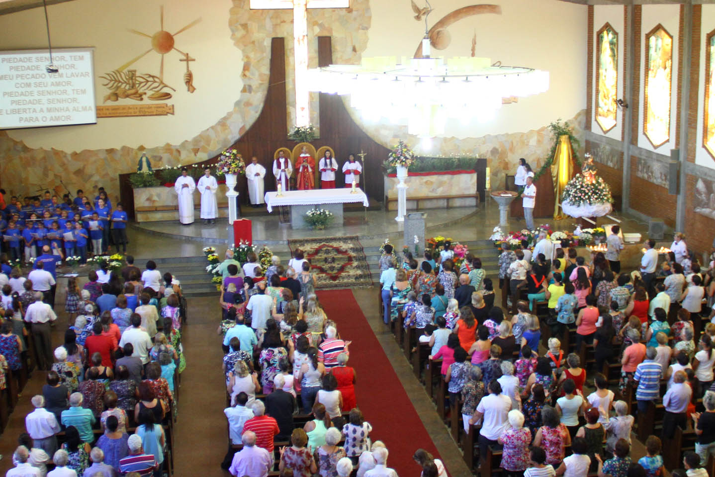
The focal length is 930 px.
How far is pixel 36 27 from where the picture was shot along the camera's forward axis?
21435 mm

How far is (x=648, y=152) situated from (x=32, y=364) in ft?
45.0

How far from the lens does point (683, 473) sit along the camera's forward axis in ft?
25.1

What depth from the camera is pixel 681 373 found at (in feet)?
32.0

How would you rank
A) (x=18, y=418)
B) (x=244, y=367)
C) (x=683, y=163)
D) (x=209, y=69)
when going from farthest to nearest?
1. (x=209, y=69)
2. (x=683, y=163)
3. (x=18, y=418)
4. (x=244, y=367)

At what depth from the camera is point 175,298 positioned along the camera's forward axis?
13.1m

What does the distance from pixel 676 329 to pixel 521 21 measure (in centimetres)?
1304

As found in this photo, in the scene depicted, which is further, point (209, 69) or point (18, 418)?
point (209, 69)

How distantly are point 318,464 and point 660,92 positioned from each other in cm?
1429

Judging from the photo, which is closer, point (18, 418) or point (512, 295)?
point (18, 418)

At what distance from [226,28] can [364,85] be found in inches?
580

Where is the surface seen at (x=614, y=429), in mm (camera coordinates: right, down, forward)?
(2471, 1830, 8992)

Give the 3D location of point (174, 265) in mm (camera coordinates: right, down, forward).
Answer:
(-3643, 529, 18433)

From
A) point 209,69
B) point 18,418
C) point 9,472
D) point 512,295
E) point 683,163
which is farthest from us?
point 209,69

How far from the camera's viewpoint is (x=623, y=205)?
21886 mm

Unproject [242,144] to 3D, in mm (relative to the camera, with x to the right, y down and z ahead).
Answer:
(-2851, -2316, 22818)

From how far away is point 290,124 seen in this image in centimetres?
2289

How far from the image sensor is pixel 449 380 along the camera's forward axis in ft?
36.2

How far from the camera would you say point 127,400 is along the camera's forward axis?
1025cm

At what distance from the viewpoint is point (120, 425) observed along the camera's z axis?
352 inches

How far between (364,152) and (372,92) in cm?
1484

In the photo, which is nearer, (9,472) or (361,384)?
(9,472)

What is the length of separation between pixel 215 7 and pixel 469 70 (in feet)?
50.0
